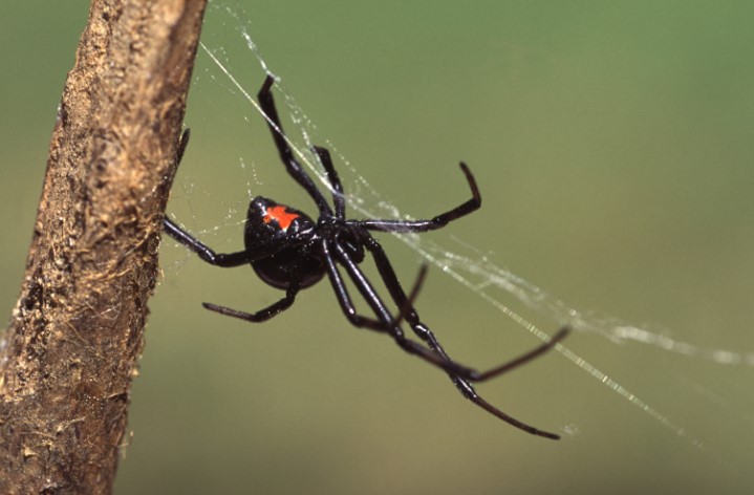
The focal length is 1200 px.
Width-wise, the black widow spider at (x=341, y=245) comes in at 2.1cm.
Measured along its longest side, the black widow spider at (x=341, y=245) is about 4.0cm.
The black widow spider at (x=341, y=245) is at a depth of 10.2cm.
